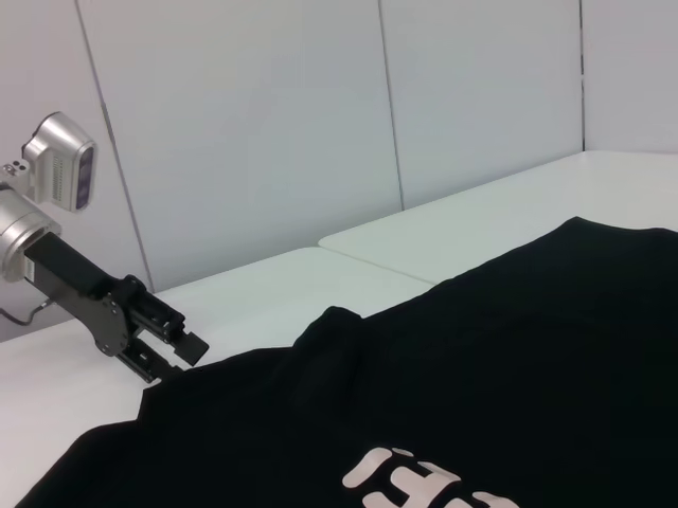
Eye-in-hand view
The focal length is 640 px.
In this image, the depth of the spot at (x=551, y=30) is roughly 1075 millimeters.
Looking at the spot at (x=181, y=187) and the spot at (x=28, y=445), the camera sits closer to the spot at (x=28, y=445).
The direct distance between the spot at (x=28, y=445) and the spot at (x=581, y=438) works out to 386 millimeters.
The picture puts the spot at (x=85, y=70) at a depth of 734 millimeters.
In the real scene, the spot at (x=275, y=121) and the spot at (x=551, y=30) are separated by 522 millimeters, point to point.
